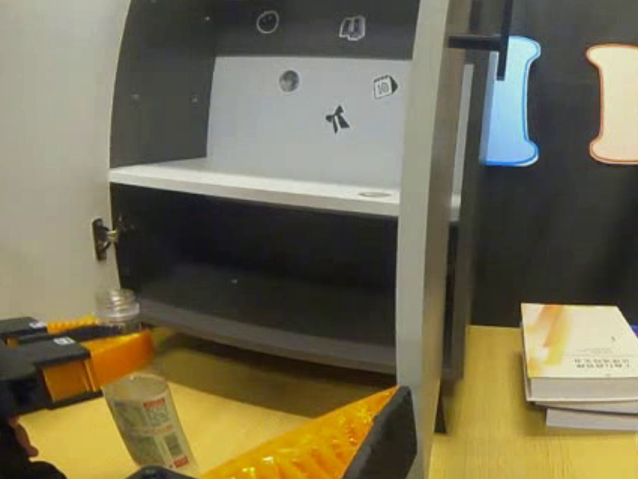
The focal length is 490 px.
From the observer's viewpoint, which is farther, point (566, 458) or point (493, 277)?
point (493, 277)

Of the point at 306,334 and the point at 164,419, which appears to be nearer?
the point at 164,419

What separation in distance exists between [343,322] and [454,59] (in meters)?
0.440

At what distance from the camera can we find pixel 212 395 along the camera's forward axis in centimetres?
65.5

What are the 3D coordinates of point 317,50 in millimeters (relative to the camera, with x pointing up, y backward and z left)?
(356, -767, 24)

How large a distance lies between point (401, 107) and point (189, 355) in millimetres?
577

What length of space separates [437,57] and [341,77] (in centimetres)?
57.8

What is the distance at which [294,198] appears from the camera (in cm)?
55.8

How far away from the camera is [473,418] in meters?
0.648

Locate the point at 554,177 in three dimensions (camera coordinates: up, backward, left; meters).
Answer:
(0.143, -0.888, -0.481)

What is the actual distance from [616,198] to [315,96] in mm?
670

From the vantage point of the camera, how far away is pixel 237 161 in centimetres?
85.9

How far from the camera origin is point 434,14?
22.1cm

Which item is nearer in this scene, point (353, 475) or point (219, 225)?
point (353, 475)

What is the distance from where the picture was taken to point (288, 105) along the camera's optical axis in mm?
807

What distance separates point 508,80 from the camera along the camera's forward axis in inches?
31.65

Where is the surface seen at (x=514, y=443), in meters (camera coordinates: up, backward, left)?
(-0.331, -0.575, -0.238)

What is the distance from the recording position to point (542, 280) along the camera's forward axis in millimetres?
954

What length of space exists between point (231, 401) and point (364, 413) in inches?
21.84

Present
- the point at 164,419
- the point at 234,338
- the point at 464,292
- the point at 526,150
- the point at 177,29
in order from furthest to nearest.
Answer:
the point at 526,150 → the point at 177,29 → the point at 234,338 → the point at 464,292 → the point at 164,419

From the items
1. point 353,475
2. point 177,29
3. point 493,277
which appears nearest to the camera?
point 353,475

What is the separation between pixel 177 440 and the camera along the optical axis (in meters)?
0.345

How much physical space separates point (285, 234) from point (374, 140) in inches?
9.15
